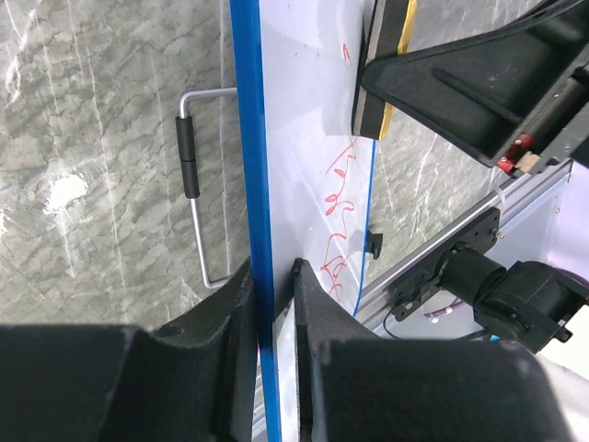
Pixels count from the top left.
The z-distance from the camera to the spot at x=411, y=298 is 46.3 cm.
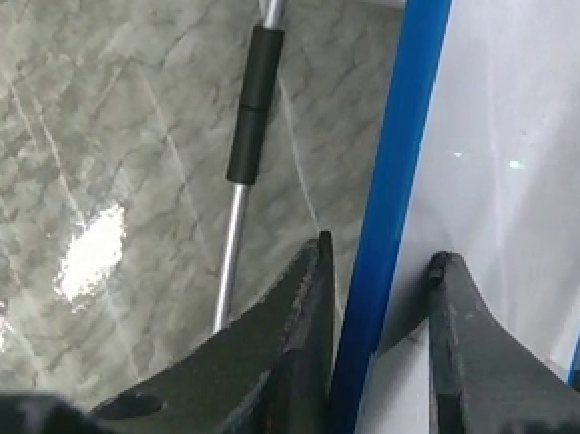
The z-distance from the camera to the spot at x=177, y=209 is 27.4 cm.
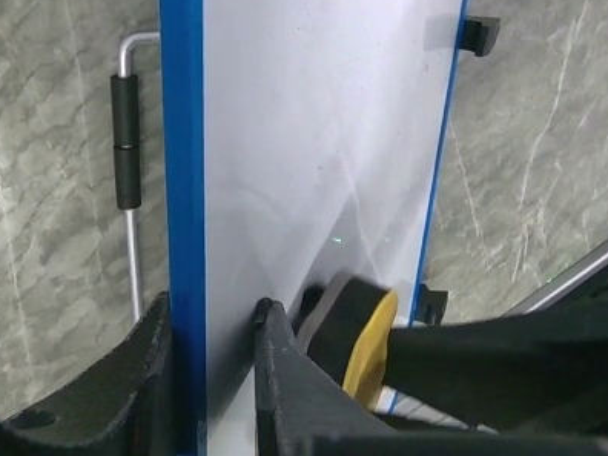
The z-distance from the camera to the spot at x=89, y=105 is 22.7 cm.
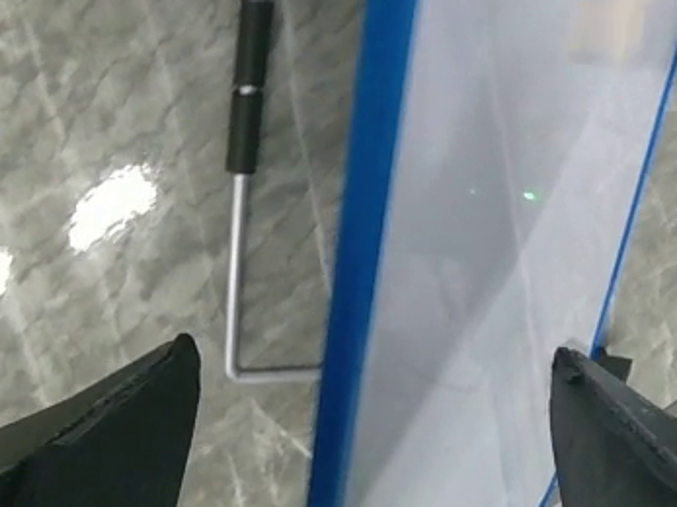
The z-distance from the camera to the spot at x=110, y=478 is 10.9 cm.
